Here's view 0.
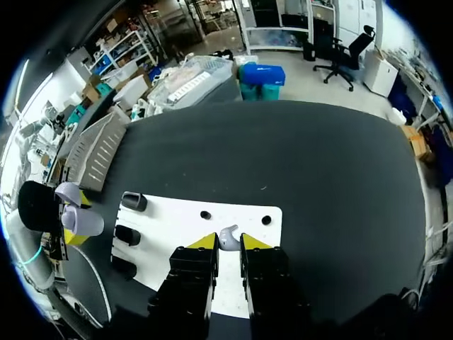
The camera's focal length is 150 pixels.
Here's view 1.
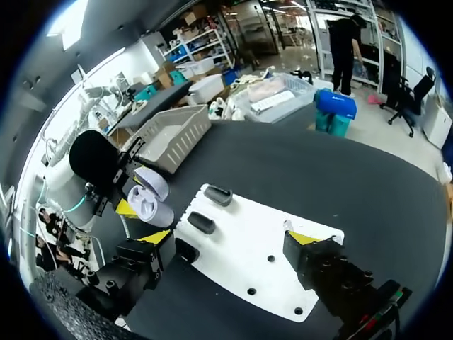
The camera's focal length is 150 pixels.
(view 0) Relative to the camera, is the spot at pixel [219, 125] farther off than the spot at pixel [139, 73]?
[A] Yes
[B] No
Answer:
[B]
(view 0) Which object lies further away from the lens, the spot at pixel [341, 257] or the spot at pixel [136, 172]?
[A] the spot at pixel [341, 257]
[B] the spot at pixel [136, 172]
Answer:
[B]
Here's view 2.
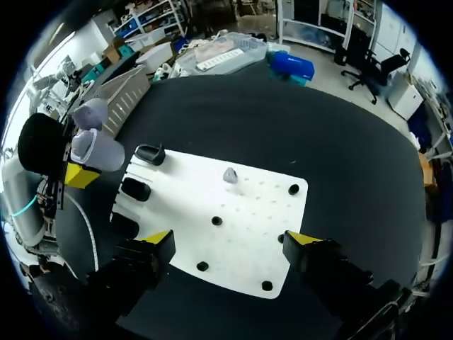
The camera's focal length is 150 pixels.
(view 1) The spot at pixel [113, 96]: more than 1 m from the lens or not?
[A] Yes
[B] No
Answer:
[A]
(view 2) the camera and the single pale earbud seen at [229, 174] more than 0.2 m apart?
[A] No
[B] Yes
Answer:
[A]
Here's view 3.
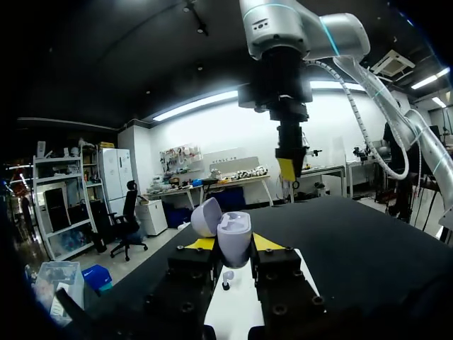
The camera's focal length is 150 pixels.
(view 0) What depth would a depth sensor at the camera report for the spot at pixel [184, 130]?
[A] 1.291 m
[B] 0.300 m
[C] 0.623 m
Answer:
[B]
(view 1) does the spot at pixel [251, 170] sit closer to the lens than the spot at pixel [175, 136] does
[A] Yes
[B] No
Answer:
[A]
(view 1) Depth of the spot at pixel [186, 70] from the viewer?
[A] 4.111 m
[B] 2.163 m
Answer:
[B]
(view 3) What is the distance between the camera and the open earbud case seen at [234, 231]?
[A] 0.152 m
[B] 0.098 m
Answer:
[B]
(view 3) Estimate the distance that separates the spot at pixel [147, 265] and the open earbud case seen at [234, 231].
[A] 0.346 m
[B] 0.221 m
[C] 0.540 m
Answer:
[A]
